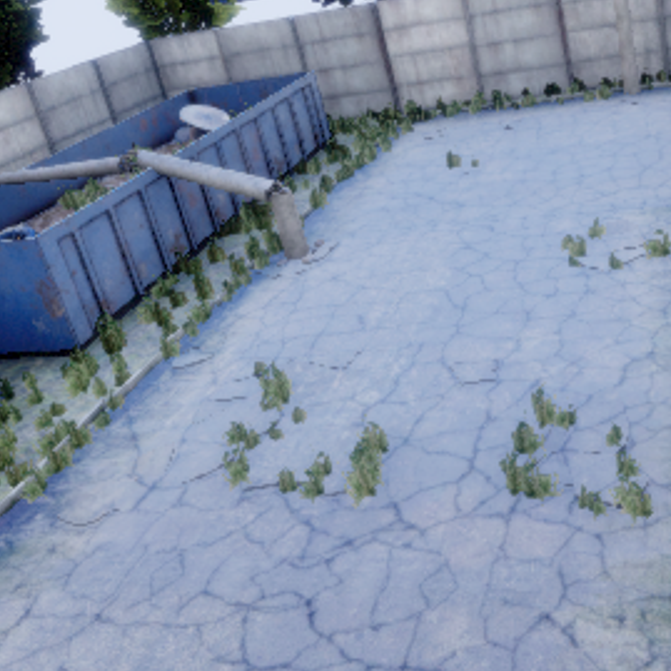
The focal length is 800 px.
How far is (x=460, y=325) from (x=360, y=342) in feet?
5.25

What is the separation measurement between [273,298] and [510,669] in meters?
9.13

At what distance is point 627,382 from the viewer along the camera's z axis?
33.2ft

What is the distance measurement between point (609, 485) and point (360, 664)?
3.04 metres

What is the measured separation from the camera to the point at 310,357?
12.9 meters

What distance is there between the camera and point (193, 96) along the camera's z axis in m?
25.0

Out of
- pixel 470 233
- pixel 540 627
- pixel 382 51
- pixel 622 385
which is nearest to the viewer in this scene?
pixel 540 627

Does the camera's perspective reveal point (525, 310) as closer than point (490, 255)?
Yes

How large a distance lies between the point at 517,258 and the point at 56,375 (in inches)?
321

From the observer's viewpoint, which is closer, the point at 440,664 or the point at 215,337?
the point at 440,664

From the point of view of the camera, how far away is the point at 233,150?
19371 millimetres

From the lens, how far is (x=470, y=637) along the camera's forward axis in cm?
771

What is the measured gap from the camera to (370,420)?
1104cm

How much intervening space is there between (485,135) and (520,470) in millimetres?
14213

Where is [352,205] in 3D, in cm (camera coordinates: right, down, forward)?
(45, -310, 1871)

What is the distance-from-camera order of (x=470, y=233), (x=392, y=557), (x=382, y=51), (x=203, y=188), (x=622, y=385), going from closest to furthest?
(x=392, y=557)
(x=622, y=385)
(x=470, y=233)
(x=203, y=188)
(x=382, y=51)

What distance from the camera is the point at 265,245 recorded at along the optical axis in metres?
17.7

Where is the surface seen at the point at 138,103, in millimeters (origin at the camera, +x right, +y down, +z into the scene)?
(-6544, -7938, 27304)

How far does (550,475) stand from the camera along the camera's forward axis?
8.68 m

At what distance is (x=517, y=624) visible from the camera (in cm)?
765

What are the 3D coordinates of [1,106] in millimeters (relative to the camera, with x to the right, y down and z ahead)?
(-8881, -6340, 22441)

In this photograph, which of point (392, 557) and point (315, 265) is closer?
point (392, 557)

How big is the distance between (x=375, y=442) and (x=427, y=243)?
249 inches
